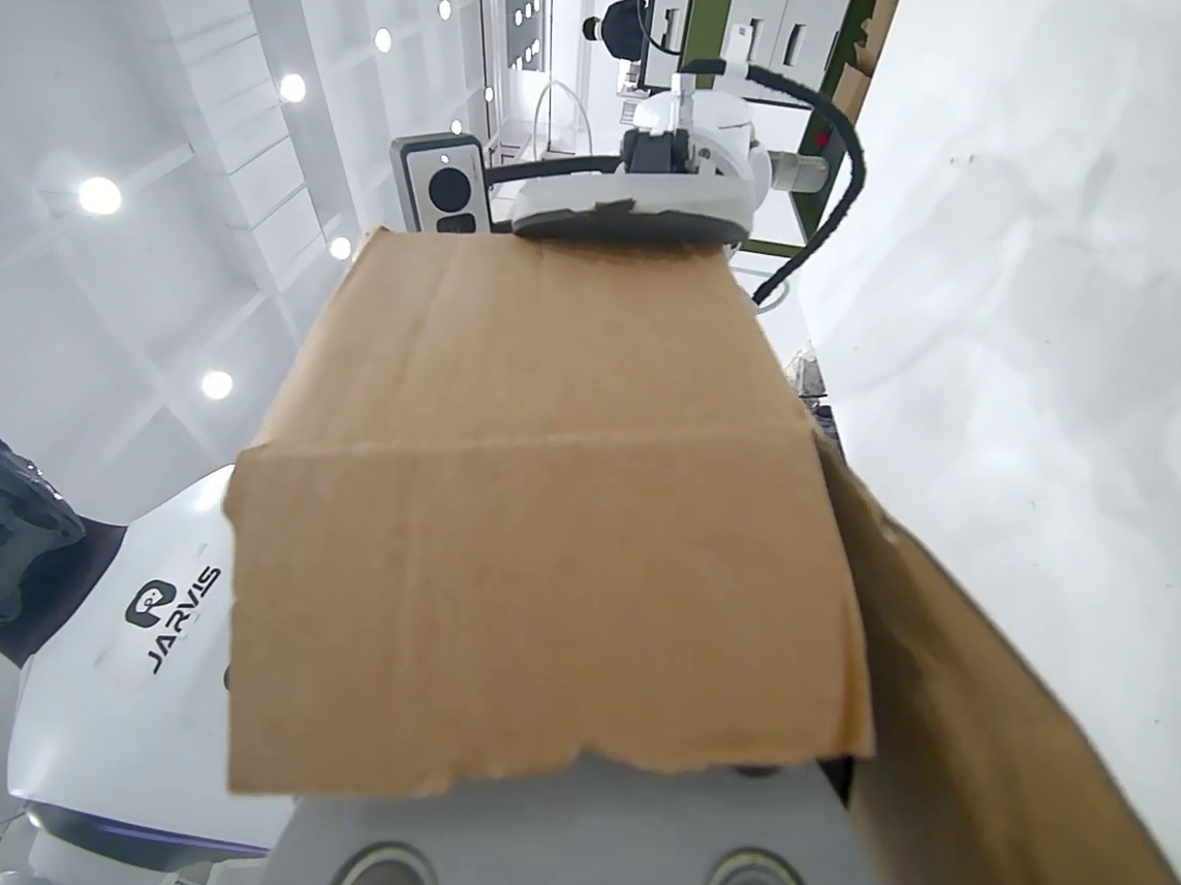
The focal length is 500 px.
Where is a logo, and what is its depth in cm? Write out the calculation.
Location: (156, 592)
Edges: (135, 624), (165, 581)
Size in pixels = sqrt((165 - 135)**2 + (624 - 581)**2) = 52 px
Physical size ~ 3.2 cm
Depth = focal length * physical size / size in pixels = 500 * 3.2 / 52 = 30.8 cm
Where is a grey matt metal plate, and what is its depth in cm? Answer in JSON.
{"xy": [596, 853], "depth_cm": 4.5}
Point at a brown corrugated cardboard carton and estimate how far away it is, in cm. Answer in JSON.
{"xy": [528, 504], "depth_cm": 6.0}
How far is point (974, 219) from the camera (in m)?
0.294
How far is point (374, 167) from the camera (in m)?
4.686
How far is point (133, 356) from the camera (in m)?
3.180
